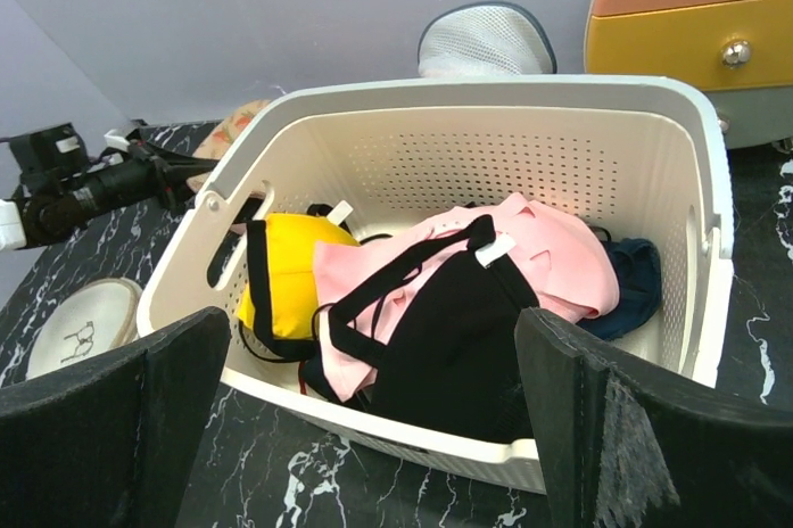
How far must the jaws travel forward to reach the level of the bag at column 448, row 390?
2.5 inches
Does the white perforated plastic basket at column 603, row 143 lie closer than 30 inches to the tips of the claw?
Yep
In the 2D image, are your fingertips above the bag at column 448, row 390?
Yep
